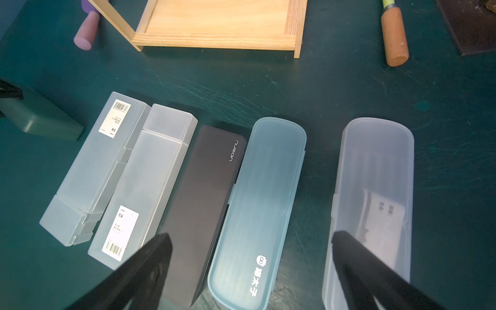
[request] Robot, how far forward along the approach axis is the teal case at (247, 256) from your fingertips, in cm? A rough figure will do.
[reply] Looks like 7 cm.
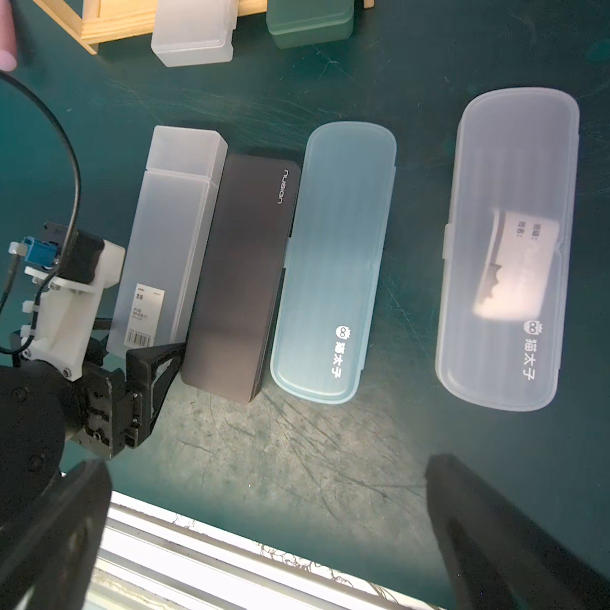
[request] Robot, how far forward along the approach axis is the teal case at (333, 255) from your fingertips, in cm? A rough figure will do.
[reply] Looks like 20 cm.
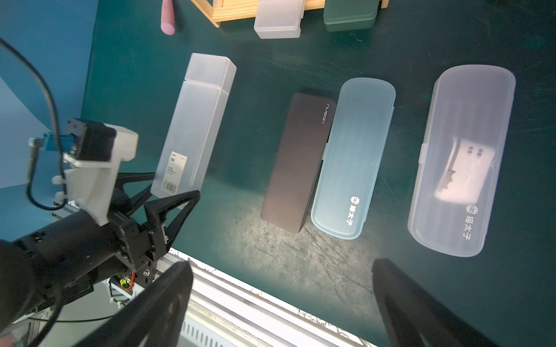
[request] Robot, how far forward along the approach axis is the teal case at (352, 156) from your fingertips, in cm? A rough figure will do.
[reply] Looks like 20 cm.
